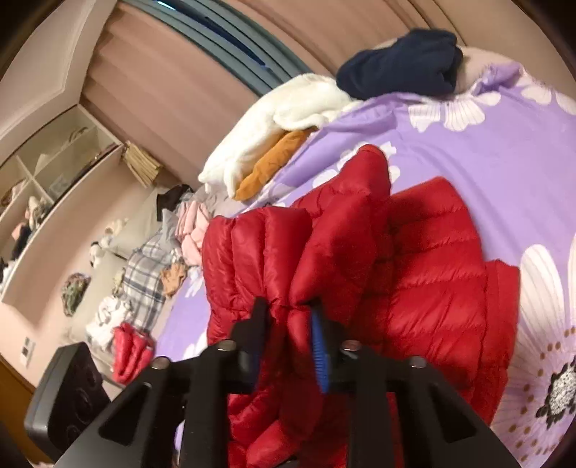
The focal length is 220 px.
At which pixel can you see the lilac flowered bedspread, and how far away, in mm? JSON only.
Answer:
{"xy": [468, 144], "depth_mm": 218}

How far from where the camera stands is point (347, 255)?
128 mm

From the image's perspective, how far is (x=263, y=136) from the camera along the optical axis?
1.856 ft

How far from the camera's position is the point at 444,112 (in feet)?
0.908

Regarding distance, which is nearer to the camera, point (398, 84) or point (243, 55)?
point (398, 84)

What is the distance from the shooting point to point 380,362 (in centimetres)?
6.8

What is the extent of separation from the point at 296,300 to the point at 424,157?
31.1cm

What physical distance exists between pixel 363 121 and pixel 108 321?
126.6 centimetres

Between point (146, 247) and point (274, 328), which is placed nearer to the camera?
point (274, 328)

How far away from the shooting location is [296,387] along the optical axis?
0.101 metres

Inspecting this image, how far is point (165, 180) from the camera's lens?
1.592 meters

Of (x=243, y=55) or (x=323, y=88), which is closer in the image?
(x=323, y=88)

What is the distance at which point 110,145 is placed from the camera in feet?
3.942

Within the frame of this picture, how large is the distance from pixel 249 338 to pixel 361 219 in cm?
9.5

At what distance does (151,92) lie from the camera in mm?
1011

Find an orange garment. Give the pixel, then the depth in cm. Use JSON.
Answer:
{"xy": [274, 158], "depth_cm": 56.4}

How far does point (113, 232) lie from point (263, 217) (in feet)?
5.482

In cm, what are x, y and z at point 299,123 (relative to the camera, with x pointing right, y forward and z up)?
(2.5, 50.4, 30.7)

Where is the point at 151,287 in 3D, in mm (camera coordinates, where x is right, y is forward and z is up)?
(-684, 964, -204)
